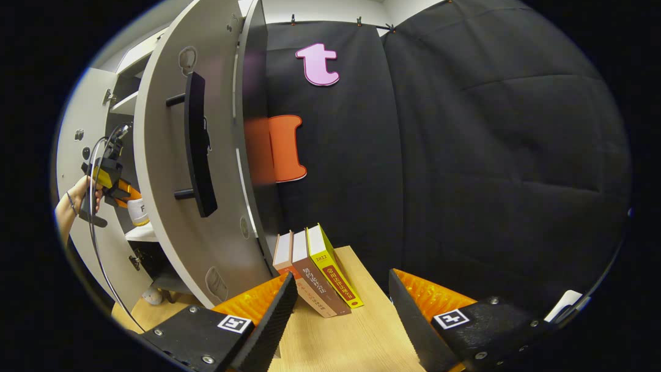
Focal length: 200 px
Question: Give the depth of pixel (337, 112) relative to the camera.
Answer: approx. 67.6 cm

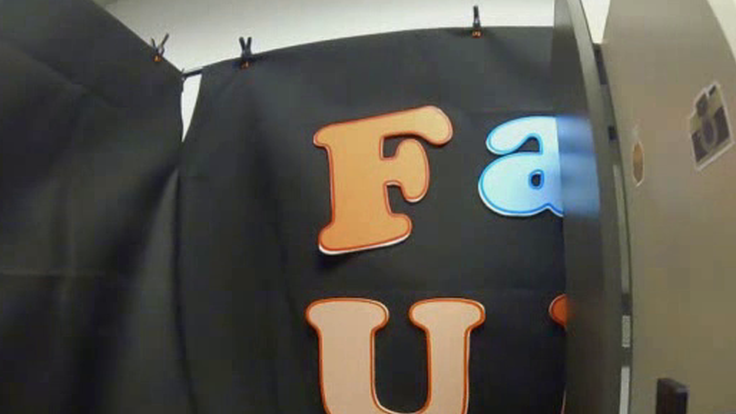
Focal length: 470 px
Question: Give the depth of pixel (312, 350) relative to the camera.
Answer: approx. 80.8 cm

